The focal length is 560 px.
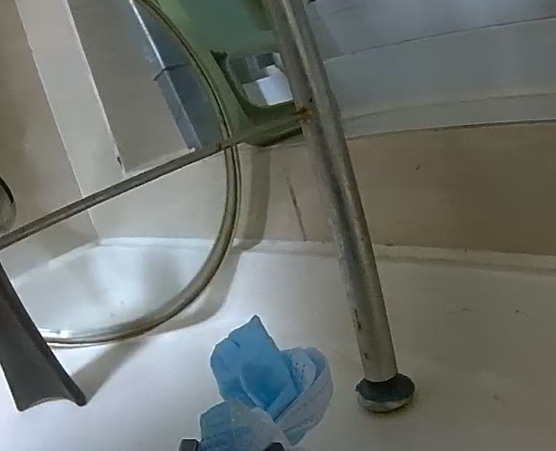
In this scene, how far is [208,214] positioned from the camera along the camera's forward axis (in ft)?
1.26

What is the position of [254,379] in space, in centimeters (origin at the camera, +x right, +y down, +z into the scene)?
(-0.7, 4.4, 15.9)

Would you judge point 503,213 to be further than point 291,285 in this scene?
No

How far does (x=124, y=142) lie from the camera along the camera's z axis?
46.1 cm

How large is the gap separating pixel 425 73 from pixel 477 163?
10.4 cm

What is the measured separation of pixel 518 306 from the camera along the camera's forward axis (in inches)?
8.79

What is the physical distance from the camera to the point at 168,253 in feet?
1.39

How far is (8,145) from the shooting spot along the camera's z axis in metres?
0.49

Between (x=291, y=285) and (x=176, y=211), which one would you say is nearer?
(x=291, y=285)

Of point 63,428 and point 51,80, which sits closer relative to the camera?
point 63,428

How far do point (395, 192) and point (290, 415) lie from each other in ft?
0.46

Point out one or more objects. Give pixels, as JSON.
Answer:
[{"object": "blue face mask", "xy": [258, 393]}]

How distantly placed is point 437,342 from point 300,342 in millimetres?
98

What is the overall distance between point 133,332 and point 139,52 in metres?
0.21

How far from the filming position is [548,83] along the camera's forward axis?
24.4 centimetres

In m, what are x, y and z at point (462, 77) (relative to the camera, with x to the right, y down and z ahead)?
(0.100, -0.082, 0.290)

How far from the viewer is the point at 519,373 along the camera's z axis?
0.23 meters

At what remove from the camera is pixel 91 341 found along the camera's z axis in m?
0.43
